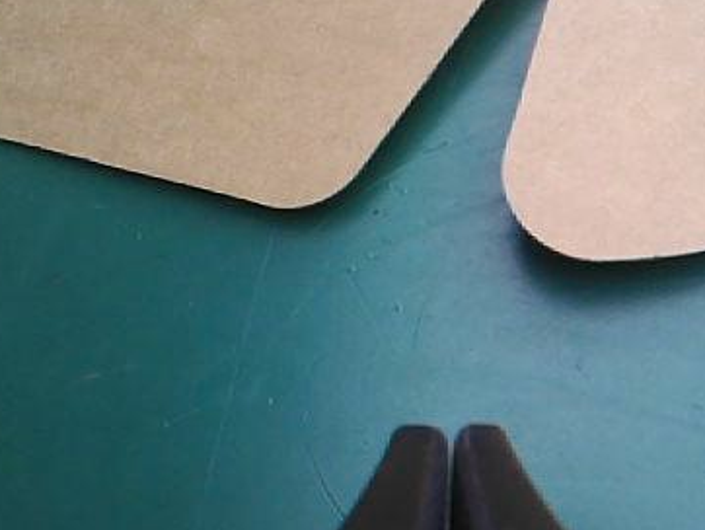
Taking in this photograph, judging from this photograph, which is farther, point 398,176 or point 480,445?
point 398,176

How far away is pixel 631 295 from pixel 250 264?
0.088 metres

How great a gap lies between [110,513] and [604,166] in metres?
0.132

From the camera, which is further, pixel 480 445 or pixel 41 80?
pixel 41 80

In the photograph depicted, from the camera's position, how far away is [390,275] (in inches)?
8.68

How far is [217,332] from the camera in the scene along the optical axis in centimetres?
22.6

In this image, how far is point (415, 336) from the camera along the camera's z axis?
21.5 cm

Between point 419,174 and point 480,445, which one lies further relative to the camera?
point 419,174

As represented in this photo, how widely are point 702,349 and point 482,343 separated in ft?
0.153

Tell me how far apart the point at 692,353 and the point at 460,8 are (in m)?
0.101

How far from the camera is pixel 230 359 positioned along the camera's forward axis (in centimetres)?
22.3

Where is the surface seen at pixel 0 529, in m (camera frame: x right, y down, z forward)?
(-0.077, 0.058, 0.223)

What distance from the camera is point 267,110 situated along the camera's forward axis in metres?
0.240

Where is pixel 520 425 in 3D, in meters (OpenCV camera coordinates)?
(0.036, 0.034, 0.202)

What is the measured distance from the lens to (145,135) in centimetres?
24.5

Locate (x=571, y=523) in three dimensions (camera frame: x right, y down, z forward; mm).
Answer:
(44, 52, 192)

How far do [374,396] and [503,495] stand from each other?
0.116 m

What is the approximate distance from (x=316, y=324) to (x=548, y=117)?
0.231ft

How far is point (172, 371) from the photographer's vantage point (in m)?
0.226

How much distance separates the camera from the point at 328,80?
0.238m

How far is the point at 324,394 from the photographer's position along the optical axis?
216 millimetres
